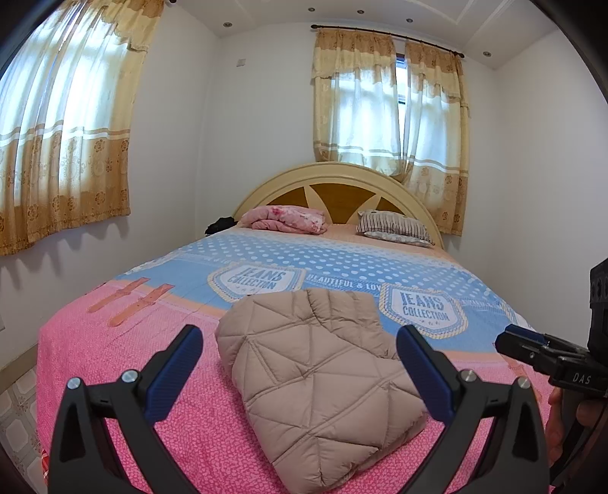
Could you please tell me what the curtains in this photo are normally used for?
Covering windows and blocking light
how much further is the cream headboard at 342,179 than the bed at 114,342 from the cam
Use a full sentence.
Taking the bed at 114,342 as the reference, the cream headboard at 342,179 is farther away by 151 cm.
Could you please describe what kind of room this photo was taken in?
It was taken in a bedroom with pale walls.
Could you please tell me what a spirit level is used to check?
Whether a surface is level or plumb
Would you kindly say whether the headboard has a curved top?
Yes, it does.
